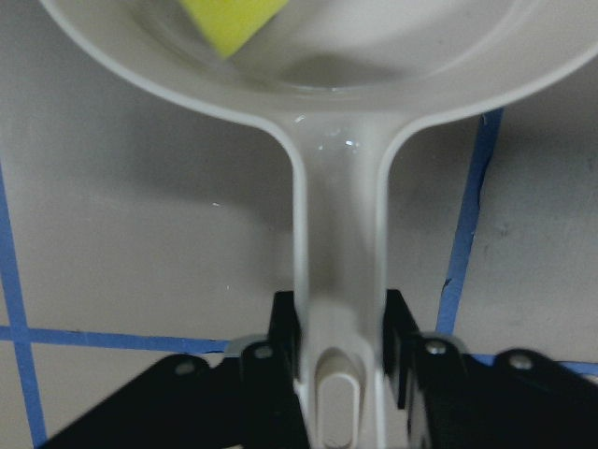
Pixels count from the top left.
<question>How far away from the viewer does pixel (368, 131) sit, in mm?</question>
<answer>154</answer>
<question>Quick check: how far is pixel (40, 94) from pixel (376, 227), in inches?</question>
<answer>6.6</answer>
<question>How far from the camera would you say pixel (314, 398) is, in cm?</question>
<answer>15.5</answer>
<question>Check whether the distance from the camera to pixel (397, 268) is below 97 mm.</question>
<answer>no</answer>
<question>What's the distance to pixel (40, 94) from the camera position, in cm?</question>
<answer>20.1</answer>
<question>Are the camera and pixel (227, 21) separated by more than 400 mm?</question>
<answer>no</answer>
